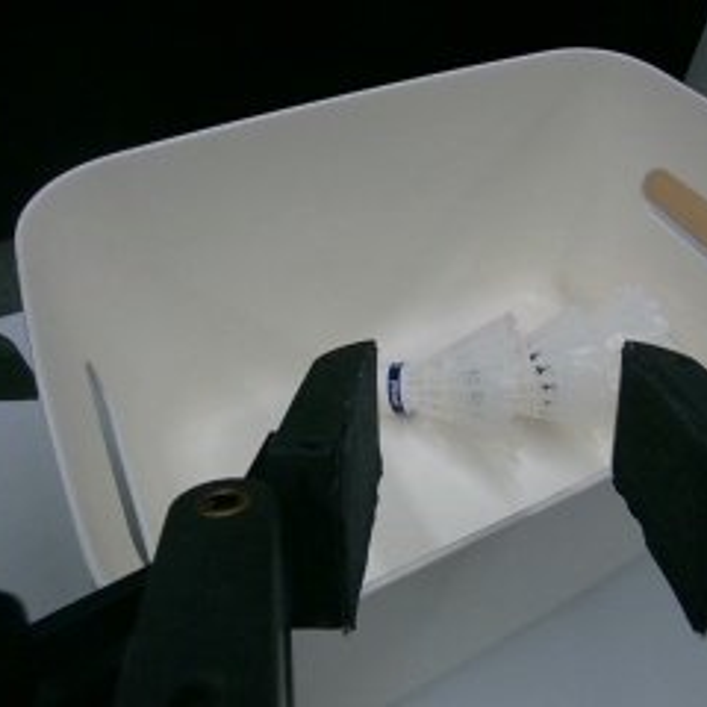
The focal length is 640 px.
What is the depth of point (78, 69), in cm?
84.2
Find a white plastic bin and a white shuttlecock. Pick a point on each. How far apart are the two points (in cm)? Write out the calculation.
White plastic bin: at (390, 213), depth: about 30.2 cm
White shuttlecock: at (461, 387), depth: about 30.9 cm
Gap in the image plane: about 8.9 cm
Depth gap = 30.9 - 30.2 = 0.7 cm
Total distance = sqrt(gap in the image plane^2 + depth gap^2) = sqrt(8.9^2 + 0.7^2) = 8.9 cm
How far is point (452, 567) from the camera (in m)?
0.14
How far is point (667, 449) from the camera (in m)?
0.09
